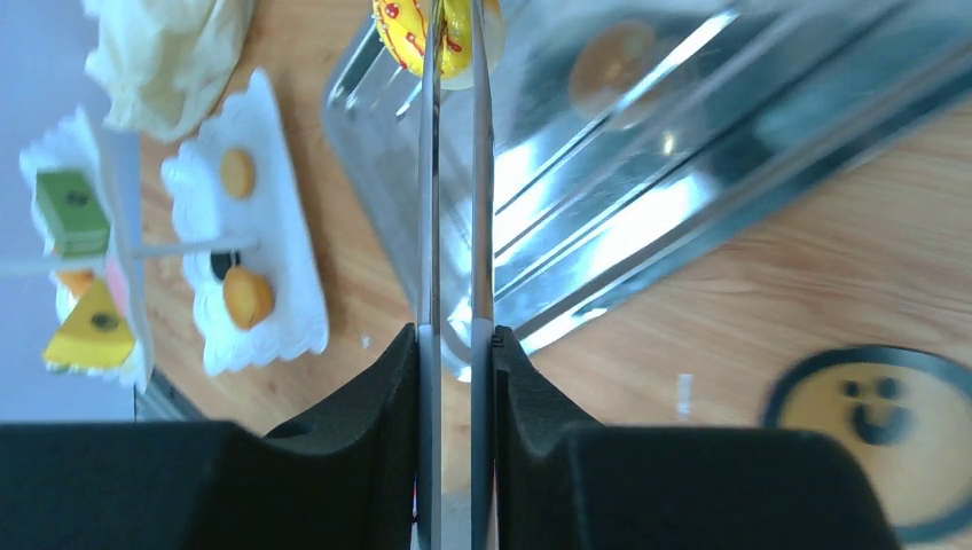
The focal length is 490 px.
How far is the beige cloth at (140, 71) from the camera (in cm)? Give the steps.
Actual size: about 12.9 cm
Opposite edges: (86, 71), (232, 71)
Size in pixels = 232 - 86 = 146 px
Distance = focal length * actual size / size in pixels = 490 * 12.9 / 146 = 43.3 cm
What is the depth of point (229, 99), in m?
0.45
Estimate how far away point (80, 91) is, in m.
0.61
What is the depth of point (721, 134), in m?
0.23
